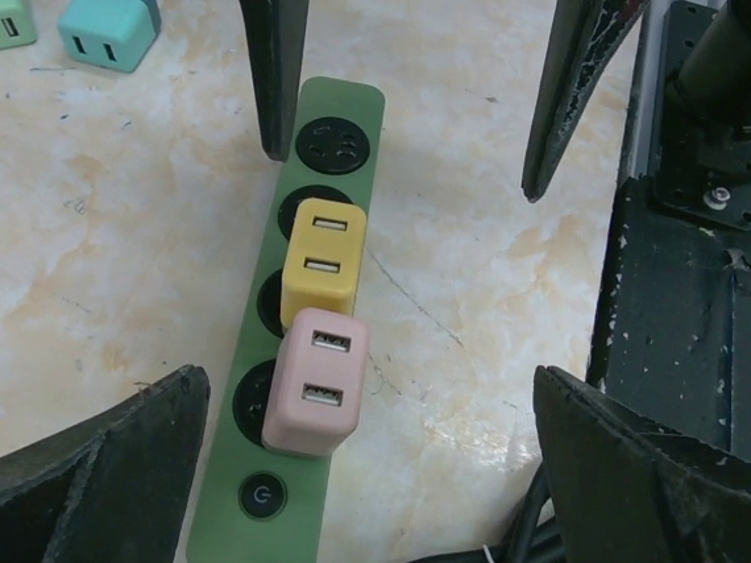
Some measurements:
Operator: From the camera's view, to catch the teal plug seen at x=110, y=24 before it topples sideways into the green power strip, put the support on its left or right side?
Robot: Right
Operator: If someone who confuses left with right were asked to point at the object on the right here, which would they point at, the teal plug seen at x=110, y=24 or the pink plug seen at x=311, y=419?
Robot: The teal plug
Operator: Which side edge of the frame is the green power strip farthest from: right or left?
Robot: Right
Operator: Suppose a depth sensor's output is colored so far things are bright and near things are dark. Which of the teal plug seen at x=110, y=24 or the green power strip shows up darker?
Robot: The green power strip
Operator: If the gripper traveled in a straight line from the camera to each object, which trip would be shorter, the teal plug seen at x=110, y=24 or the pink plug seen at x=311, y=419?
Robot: The pink plug
